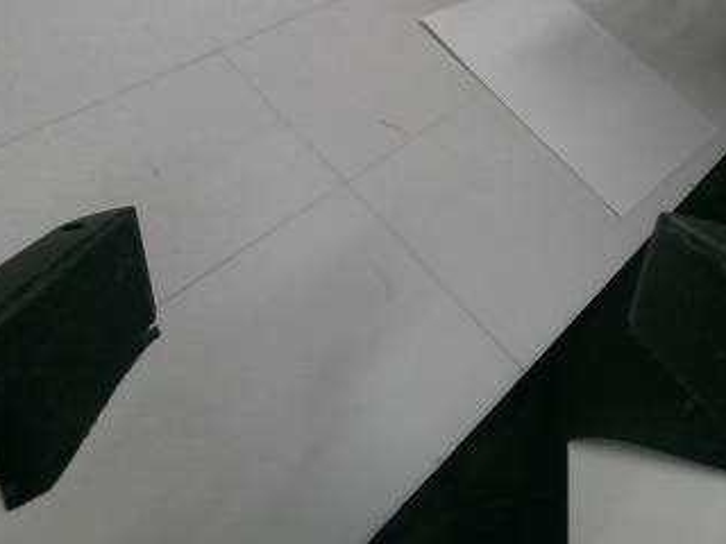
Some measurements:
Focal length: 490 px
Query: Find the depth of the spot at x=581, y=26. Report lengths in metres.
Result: Maybe 0.297 m.
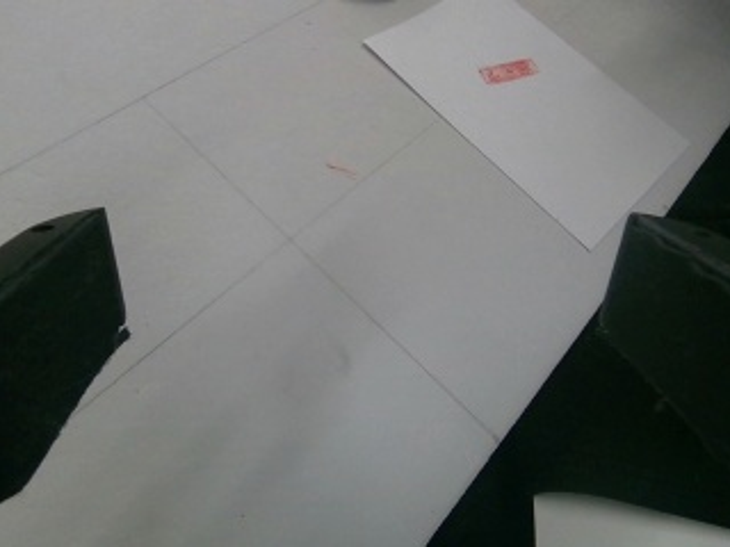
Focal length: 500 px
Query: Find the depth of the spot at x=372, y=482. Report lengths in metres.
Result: Maybe 0.163 m.
